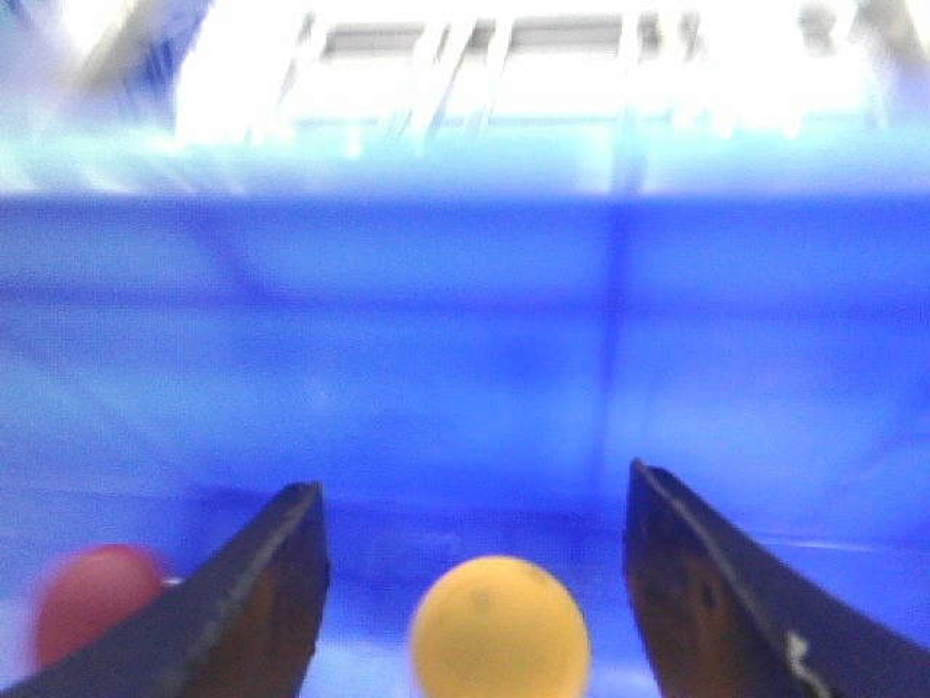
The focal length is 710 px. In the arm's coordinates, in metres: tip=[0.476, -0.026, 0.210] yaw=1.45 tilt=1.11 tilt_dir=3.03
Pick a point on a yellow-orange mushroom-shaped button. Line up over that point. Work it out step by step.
Yellow-orange mushroom-shaped button: at (499, 631)
Spot straight below the gripper: (490, 657)
Error right in the image ≈ 0.002 m
Error up in the image ≈ 0.005 m
Image right, in the arm's axes = (cos(yaw), sin(yaw)) = (cos(1.45), sin(1.45)) = (0.121, 0.993)
Image up, in the arm's axes = (-sin(yaw), cos(yaw)) = (-0.993, 0.121)
Move = error right × image right + error up × image up = 0.002 × (0.121, 0.993) + 0.005 × (-0.993, 0.121) = (-0.005, 0.003) m
Target = tip + move = (0.476, -0.026) + (-0.005, 0.003) = (0.471, -0.023) m
Distance to move = √((-0.005)² + 0.003²) = 0.006 m
Lined up to begin with (within 0.02 m)? 0.006 < 0.02, so yes
